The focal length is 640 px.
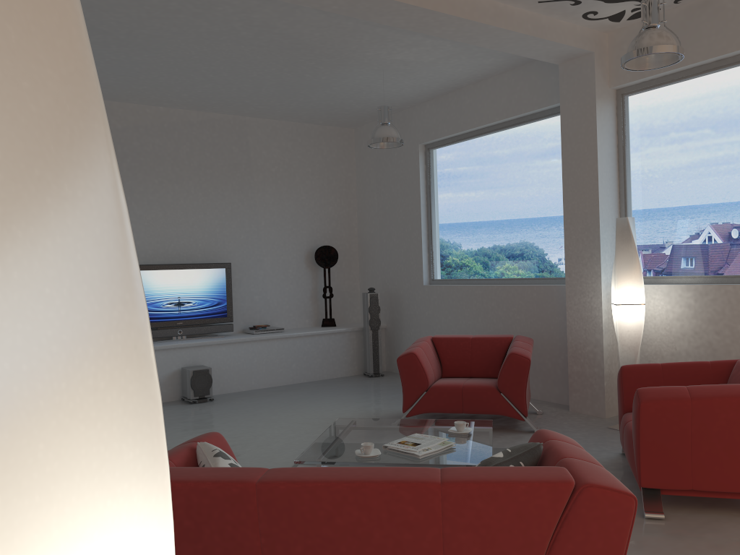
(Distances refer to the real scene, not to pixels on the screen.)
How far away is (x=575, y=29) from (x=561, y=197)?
1.64 metres

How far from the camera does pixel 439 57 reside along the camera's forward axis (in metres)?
6.37

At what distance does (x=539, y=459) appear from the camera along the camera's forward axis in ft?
8.28

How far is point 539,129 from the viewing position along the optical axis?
6723mm

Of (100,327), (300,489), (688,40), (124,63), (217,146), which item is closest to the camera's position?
(100,327)

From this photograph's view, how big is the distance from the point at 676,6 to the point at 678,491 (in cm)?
392

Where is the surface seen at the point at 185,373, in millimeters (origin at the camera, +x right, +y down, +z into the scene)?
(-2078, 1078, 7212)

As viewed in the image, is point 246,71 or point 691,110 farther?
point 246,71

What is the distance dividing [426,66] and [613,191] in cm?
229

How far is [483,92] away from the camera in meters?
7.20

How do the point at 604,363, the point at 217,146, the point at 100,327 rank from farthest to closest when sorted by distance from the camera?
the point at 217,146 > the point at 604,363 > the point at 100,327

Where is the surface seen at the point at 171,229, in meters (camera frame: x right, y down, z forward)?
(-2.45, -0.59, 7.91)

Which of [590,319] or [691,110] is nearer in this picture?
[691,110]

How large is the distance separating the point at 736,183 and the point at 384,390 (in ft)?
13.7

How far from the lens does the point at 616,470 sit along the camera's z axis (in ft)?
14.2

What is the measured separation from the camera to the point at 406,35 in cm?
574

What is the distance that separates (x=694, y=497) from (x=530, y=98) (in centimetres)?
427

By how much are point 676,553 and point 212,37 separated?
514cm

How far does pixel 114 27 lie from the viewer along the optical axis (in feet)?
17.5

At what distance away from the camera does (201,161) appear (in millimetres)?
8126

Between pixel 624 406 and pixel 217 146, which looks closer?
pixel 624 406

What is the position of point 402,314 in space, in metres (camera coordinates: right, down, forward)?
(0.43, 0.50, 8.61)

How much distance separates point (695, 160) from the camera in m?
5.36
